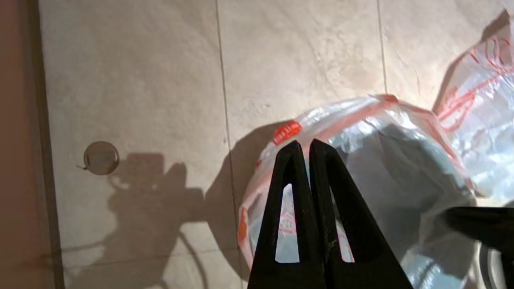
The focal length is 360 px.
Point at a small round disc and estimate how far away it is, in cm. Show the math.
Pixel: (101, 158)
Edges: (84, 150), (117, 166)
Size in the image = sqrt((117 - 84)^2 + (166 - 150)^2) = 37 px
Actual size: about 5.8 cm
Distance from the camera = focal length * actual size / size in the image = 360 * 5.8 / 37 = 56.4 cm
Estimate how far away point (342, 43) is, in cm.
64.1
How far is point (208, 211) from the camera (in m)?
0.627
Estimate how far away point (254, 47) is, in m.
0.617
